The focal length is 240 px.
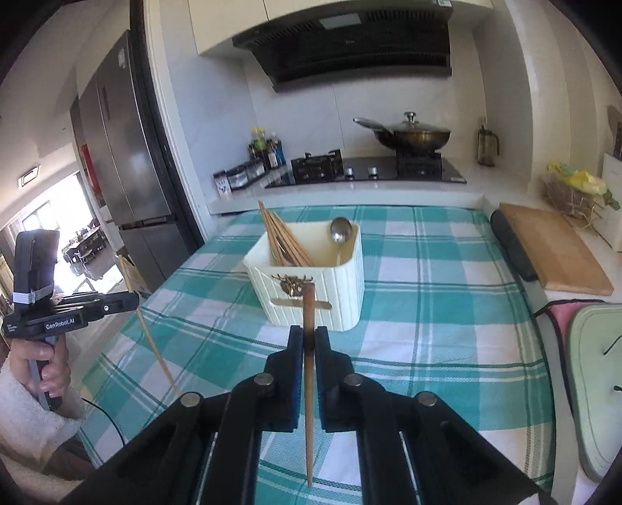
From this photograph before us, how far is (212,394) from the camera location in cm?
29.8

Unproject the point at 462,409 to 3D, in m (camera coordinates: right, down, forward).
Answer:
(0.189, 0.171, 0.206)

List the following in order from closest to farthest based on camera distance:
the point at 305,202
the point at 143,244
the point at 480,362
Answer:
the point at 480,362 → the point at 305,202 → the point at 143,244

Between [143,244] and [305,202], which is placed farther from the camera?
[143,244]

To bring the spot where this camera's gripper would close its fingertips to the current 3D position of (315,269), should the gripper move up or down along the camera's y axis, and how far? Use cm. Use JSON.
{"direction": "up", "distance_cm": 3.6}

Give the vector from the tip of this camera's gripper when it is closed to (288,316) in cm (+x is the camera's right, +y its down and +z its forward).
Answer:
(-3.0, 3.7, 23.9)

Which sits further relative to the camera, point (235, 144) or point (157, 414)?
point (235, 144)

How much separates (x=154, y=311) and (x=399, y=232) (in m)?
0.632

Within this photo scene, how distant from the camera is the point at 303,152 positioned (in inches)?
48.17

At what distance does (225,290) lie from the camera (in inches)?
19.68

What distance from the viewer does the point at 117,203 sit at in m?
1.112

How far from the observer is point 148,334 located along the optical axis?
1.317ft

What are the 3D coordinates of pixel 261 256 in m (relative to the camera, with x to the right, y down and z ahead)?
(-0.073, -0.020, 0.381)

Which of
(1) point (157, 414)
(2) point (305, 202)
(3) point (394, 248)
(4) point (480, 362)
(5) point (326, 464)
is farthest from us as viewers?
(2) point (305, 202)

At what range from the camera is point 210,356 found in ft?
1.184

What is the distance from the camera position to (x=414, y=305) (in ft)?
1.201

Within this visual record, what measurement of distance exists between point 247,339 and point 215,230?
734 millimetres

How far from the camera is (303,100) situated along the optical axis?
1.037 m

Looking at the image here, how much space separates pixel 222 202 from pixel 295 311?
715 mm

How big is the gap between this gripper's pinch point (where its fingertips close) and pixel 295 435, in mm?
196

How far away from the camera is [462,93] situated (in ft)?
2.376

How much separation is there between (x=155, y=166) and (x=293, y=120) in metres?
0.753

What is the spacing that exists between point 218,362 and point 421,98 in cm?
129.0

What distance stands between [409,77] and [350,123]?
1.354 feet

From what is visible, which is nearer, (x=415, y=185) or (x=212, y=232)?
(x=415, y=185)

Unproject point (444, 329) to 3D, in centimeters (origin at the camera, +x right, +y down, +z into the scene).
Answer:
(20.8, 9.2, 30.9)

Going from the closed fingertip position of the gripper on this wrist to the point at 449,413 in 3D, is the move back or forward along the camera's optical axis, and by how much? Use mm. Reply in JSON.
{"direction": "back", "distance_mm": 75}
